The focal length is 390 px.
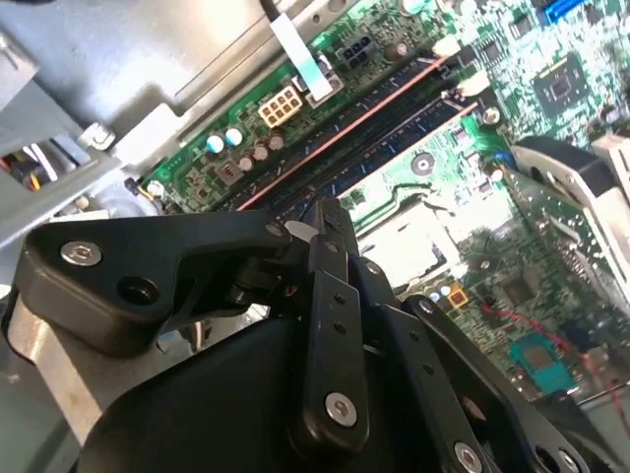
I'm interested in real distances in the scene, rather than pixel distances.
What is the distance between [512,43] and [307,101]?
97mm

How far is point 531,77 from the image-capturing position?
182 mm

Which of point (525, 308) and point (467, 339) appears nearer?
point (467, 339)

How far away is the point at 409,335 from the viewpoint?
0.298ft

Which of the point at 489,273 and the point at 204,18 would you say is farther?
the point at 489,273

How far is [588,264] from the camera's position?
0.17 meters

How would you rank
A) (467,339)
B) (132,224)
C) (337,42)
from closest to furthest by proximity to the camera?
(132,224) → (467,339) → (337,42)

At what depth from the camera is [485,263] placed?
0.748ft

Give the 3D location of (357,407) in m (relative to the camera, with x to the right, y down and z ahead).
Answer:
(0.007, 0.029, 0.065)

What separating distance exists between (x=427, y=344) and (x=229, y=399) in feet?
0.16

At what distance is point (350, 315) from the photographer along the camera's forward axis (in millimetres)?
87

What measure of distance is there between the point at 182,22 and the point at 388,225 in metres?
0.14

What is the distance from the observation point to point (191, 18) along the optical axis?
18.3 cm

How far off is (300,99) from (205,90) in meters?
0.06

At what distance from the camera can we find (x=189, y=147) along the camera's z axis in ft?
0.64

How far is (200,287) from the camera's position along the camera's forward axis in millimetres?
99

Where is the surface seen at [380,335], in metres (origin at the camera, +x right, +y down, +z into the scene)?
(0.016, 0.024, 0.094)

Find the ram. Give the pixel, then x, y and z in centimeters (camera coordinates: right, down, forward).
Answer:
[345,129], at (1.3, -4.4, 16.2)
